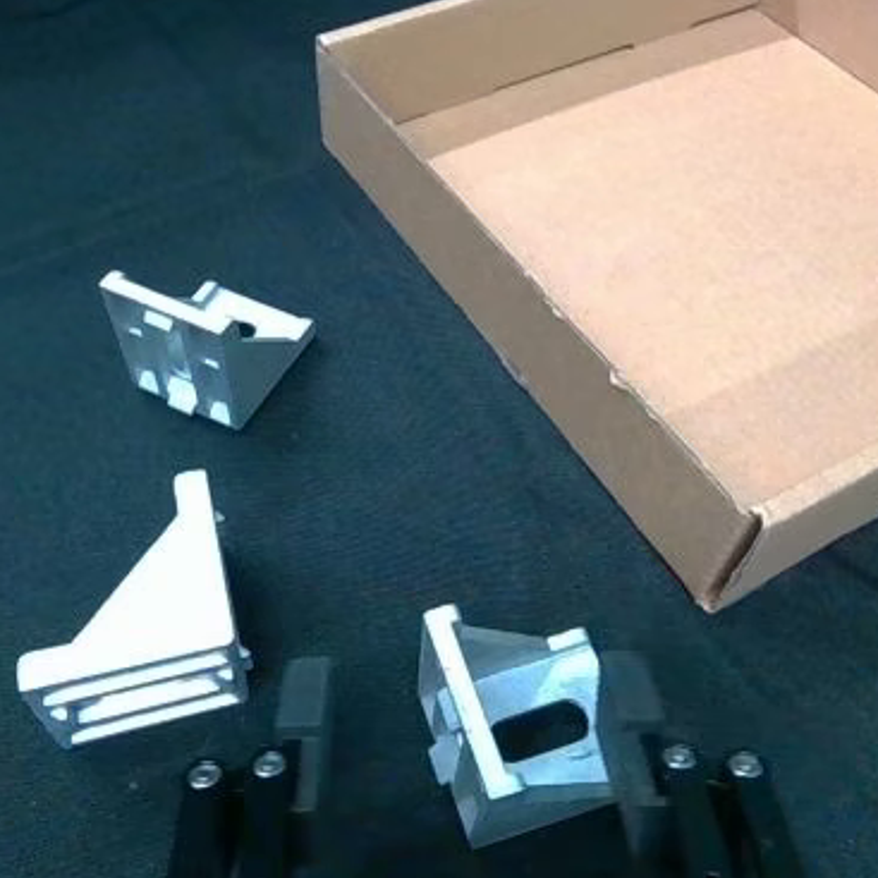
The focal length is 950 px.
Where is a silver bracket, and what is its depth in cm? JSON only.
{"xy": [214, 350], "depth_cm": 22.2}
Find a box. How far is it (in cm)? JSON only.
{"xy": [793, 235], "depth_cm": 29.7}
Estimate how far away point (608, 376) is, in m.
0.216
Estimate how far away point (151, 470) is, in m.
0.239
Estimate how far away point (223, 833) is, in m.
0.125
